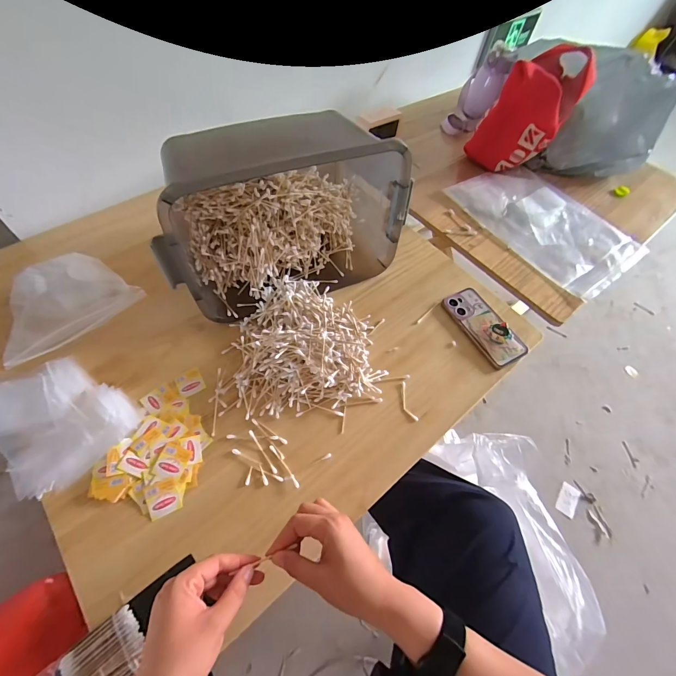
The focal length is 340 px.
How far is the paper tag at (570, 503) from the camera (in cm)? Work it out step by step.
Edges: (573, 485), (563, 514)
Physical size across the view ≈ 9.4 cm
Size in the image = √((573 - 563)² + (514 - 485)²) = 31 px
Depth = focal length × physical size / size in the image = 340 × 9.4 / 31 = 103.1 cm
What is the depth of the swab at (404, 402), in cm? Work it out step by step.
Edges: (401, 382), (415, 422)
Physical size across the view ≈ 6.8 cm
Size in the image = √((415 - 401)² + (422 - 382)²) = 42 px
Depth = focal length × physical size / size in the image = 340 × 6.8 / 42 = 55.0 cm
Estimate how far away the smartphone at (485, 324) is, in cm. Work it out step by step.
Edges: (454, 293), (515, 362)
Physical size across the view ≈ 16.9 cm
Size in the image = √((515 - 454)² + (362 - 293)²) = 92 px
Depth = focal length × physical size / size in the image = 340 × 16.9 / 92 = 62.5 cm
